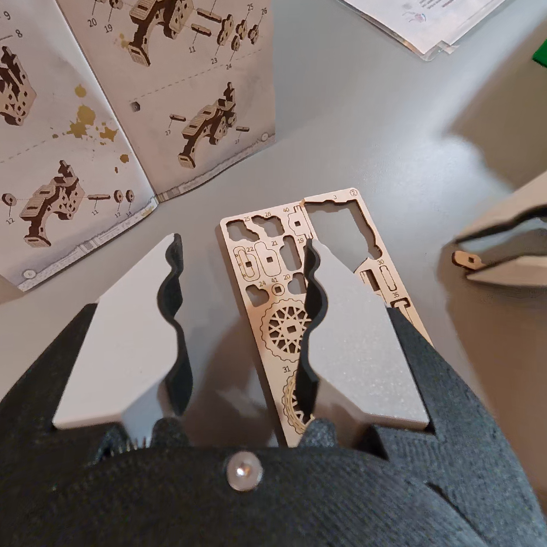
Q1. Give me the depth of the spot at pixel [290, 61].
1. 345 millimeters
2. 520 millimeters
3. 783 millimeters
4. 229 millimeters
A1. 4. 229 millimeters

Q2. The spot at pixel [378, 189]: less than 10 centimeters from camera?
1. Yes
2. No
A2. 2. No

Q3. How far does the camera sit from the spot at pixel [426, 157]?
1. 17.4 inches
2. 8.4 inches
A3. 2. 8.4 inches

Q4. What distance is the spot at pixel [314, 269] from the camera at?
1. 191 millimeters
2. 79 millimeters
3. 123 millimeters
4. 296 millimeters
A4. 3. 123 millimeters

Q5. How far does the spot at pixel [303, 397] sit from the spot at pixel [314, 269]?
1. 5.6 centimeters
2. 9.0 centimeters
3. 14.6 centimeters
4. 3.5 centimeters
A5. 1. 5.6 centimeters

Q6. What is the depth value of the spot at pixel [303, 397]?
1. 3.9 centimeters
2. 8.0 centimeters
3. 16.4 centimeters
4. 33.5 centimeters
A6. 2. 8.0 centimeters

